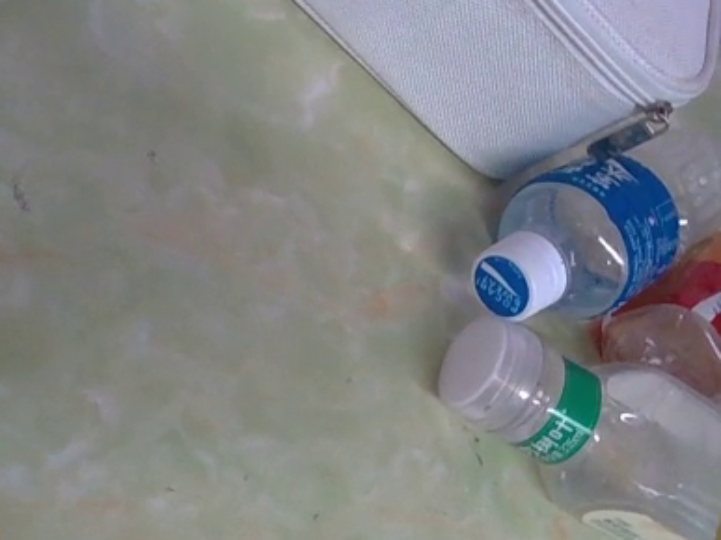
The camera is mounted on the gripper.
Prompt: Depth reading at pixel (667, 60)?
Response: About 272 millimeters

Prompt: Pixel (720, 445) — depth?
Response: About 287 millimeters

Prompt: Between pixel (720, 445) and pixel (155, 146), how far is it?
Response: About 239 millimeters

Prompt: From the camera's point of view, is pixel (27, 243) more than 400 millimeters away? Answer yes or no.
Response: No

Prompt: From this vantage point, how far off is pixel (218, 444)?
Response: About 227 millimeters

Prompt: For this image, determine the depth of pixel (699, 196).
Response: About 329 millimeters

